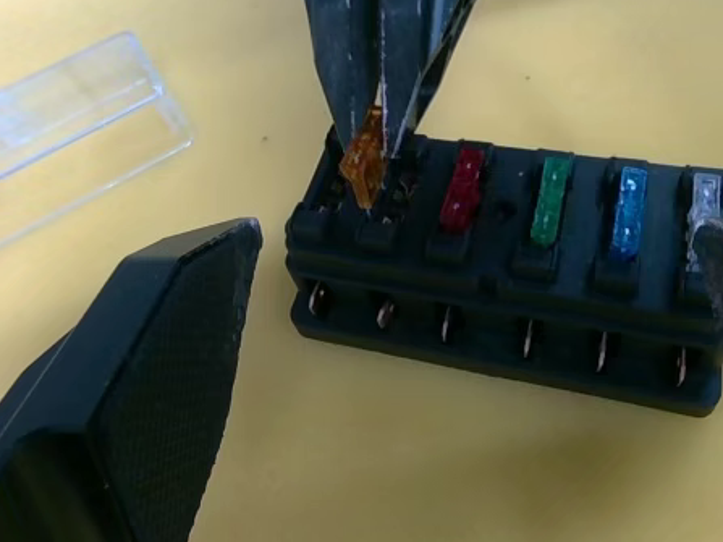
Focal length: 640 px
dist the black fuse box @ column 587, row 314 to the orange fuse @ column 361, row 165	5cm
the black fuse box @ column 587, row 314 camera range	13cm
